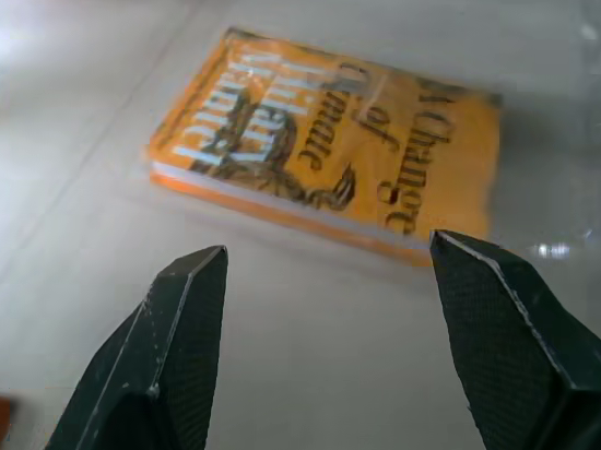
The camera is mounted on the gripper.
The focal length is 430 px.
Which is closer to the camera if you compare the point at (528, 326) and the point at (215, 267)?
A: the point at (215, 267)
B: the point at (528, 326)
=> B
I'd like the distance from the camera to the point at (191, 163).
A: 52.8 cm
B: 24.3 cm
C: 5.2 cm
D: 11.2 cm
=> B
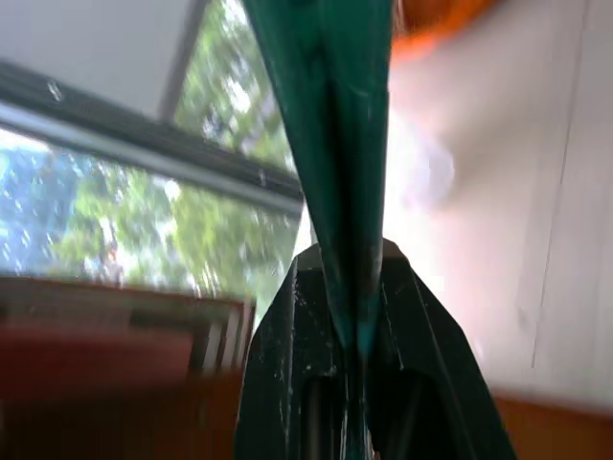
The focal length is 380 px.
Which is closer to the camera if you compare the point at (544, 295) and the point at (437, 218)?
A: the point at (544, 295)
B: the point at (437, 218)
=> A
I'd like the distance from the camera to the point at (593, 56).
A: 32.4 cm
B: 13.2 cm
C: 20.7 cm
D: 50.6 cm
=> A
